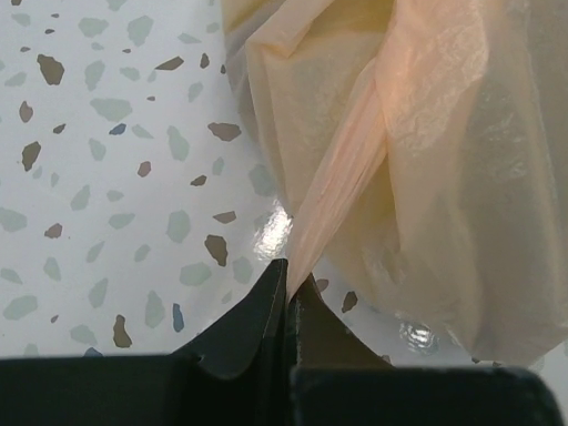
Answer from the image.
<question>Okay, the surface at <223, 317> versus the surface at <151, 179>: which one's closer to the camera? Return JSON.</question>
<answer>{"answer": "surface at <223, 317>"}</answer>
<question>Using depth, how far is the surface at <84, 352> from the surface at <108, 225>? Measure in centimeters. Return JSON.</question>
<answer>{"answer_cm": 7.5}</answer>
<question>In this picture, how far from the camera is the surface at <108, 225>? Measure in centimeters. Return JSON.</question>
<answer>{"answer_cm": 27.1}</answer>
<question>Camera distance of the surface at <340, 193>? Measure in centimeters. Return JSON.</question>
<answer>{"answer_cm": 12.0}</answer>
<question>Distance of the surface at <82, 243> from the lens? Measure in centimeters. Return JSON.</question>
<answer>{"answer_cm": 27.0}</answer>
